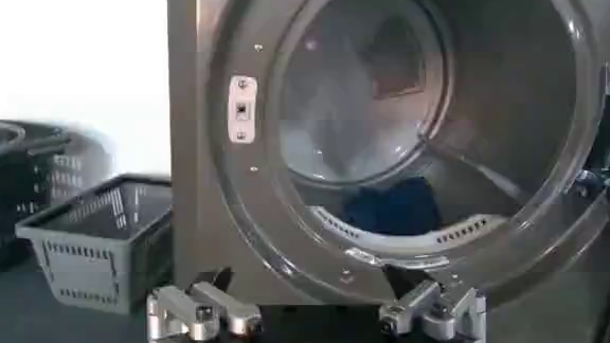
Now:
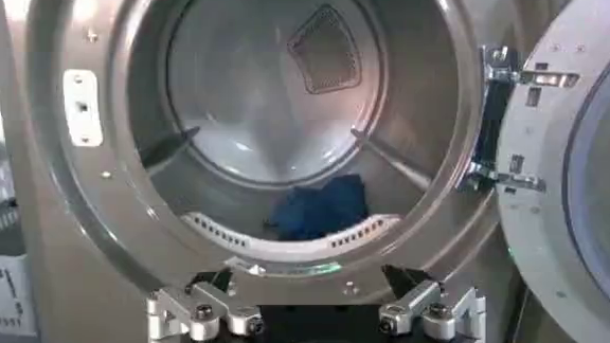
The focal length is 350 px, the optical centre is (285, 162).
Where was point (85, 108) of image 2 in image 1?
[243, 109]
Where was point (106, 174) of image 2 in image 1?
[254, 168]
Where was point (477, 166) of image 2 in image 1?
[589, 174]
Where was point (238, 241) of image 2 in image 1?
[353, 234]
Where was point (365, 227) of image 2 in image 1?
[468, 225]
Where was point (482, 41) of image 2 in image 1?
[604, 57]
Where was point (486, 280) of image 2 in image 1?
[585, 279]
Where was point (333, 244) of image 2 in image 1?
[438, 239]
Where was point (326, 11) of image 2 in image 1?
[398, 21]
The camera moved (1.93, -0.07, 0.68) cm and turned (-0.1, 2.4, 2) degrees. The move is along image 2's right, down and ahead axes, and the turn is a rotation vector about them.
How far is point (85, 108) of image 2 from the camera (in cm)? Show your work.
In image 1: (243, 109)
Lens distortion: small
With the camera's turn undone = (243, 109) rotated by (0.1, -2.4, -2) degrees = (226, 110)
Disparity in x = 226 - 85 = 141 px
Pixels from centre = 226 - 285 = -59 px
Depth = (focal length * move right - pixels from centre * move ahead) / disparity = (350 * 1.93 - (-59) * 0.68) / 141 = (675.5 - (-40.12)) / 141 = 715.62 / 141 = 5.1 cm
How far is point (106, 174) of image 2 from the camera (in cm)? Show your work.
In image 1: (254, 168)
Lens distortion: small
With the camera's turn undone = (254, 168) rotated by (0.1, -2.4, -2) degrees = (239, 169)
Disparity in x = 239 - 106 = 133 px
Pixels from centre = 239 - 285 = -46 px
Depth = (focal length * move right - pixels from centre * move ahead) / disparity = (350 * 1.93 - (-46) * 0.68) / 133 = (675.5 - (-31.28)) / 133 = 706.78 / 133 = 5.3 cm
